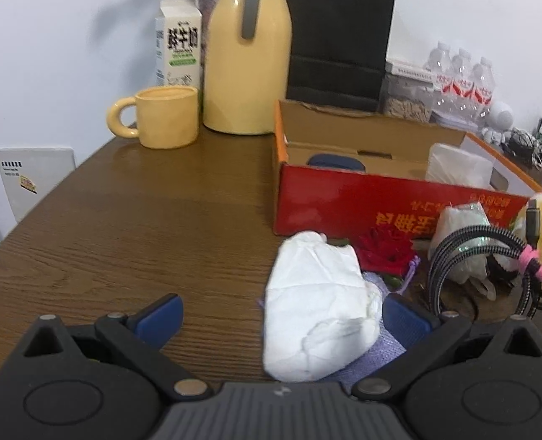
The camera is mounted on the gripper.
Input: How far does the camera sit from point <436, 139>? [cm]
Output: 44.6
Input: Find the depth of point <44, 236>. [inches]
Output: 9.8
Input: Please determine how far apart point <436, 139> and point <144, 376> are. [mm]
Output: 513
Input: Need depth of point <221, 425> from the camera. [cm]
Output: 4.8
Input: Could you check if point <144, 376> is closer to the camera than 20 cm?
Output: yep
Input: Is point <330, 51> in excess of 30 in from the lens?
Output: nope
